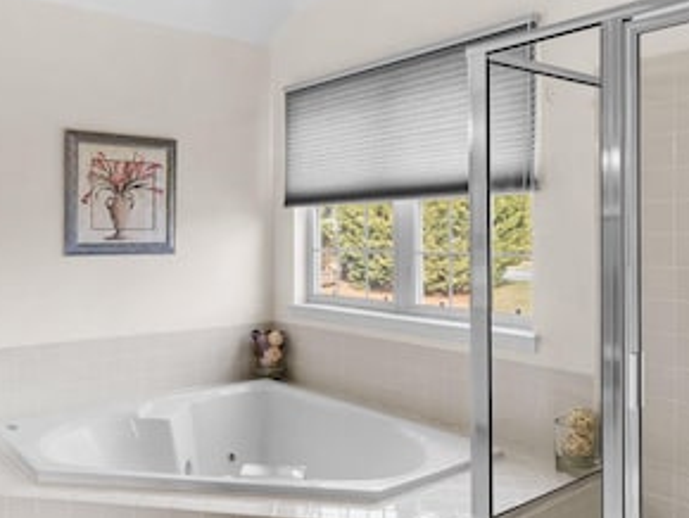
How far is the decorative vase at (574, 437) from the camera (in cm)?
206.6
